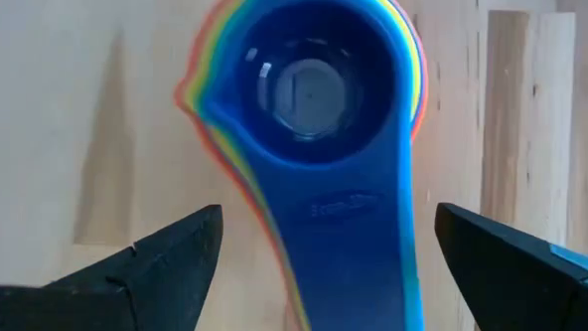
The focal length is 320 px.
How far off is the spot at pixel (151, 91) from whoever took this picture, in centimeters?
Depth: 17.1 cm.

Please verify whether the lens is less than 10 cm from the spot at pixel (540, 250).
Yes

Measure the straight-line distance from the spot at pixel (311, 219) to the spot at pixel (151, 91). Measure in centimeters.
Roughly 12.1 cm.

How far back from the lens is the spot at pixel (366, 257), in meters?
It's roughly 0.100 m from the lens.

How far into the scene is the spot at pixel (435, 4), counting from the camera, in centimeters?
That's 16.4 cm.

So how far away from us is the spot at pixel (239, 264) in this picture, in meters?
0.169 m or so.

